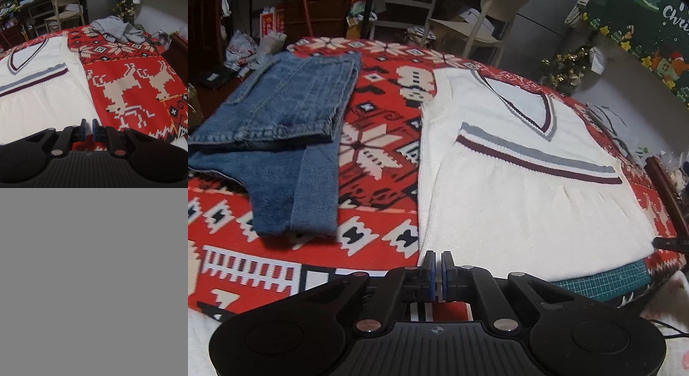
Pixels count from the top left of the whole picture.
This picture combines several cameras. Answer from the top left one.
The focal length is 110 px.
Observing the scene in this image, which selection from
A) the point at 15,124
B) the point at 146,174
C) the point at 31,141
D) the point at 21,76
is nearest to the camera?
the point at 146,174

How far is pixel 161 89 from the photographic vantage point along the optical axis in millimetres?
216

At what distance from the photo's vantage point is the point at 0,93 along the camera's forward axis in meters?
0.23

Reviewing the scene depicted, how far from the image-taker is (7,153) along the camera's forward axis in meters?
0.04

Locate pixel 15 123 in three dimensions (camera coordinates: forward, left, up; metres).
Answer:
(0.179, 0.167, -0.062)

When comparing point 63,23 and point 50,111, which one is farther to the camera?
point 63,23

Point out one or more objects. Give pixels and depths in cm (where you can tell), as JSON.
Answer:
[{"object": "crumpled grey garment", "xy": [116, 30], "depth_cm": 32.0}, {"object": "dark wooden cabinet", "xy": [187, 65]}]

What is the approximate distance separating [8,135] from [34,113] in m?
0.08

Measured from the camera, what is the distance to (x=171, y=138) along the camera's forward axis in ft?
0.50

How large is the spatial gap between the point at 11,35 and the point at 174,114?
2.06 m

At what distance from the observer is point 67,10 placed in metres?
1.17

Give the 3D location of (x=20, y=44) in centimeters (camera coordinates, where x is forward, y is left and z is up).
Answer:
(43.7, 39.4, 27.0)

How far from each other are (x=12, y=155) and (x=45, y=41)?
1.474ft

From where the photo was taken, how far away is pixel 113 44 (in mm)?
328

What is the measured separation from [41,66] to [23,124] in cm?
17.6

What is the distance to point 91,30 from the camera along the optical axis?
41.4cm

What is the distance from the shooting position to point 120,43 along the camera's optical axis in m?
0.33

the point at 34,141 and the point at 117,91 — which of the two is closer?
the point at 34,141
